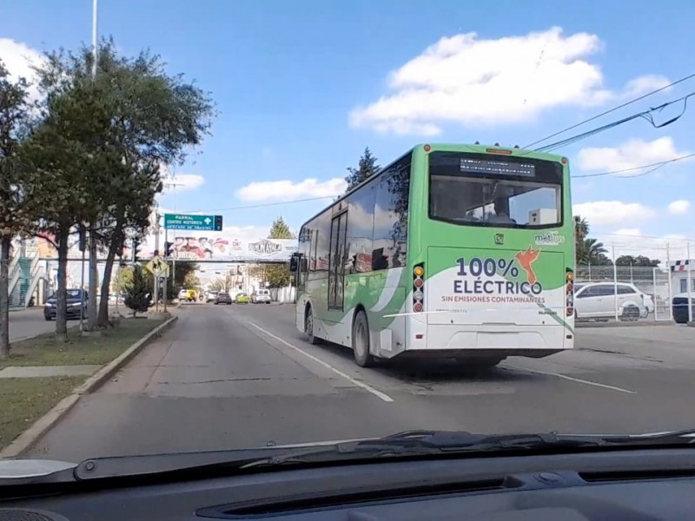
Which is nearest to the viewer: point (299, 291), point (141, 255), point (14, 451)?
point (14, 451)

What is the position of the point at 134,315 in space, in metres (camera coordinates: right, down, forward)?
(-10.40, 2.69, 34.81)

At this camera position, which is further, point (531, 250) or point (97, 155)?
point (97, 155)

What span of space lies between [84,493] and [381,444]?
4.54ft

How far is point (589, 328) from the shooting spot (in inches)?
1057

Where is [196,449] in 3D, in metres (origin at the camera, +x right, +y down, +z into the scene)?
(-1.44, 1.81, 6.83)

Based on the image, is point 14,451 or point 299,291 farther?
point 299,291

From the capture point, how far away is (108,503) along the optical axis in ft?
8.43

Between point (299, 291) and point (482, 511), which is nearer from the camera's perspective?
point (482, 511)

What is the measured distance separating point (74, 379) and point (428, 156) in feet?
21.9

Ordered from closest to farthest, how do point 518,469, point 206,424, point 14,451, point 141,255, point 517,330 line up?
point 518,469, point 14,451, point 206,424, point 517,330, point 141,255

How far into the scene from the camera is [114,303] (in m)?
67.4

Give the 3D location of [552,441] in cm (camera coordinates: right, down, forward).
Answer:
(101, 89, 350)

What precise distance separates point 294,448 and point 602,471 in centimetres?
139

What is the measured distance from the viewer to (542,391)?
10953 mm

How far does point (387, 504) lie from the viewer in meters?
2.56

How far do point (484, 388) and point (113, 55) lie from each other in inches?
662

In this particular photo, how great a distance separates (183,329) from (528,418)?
21142 mm

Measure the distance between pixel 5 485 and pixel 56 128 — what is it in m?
14.5

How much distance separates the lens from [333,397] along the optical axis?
33.7 feet

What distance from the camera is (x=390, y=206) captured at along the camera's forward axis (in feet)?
40.4

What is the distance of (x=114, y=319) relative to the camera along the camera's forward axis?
26.5 m

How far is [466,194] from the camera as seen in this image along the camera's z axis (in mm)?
11531
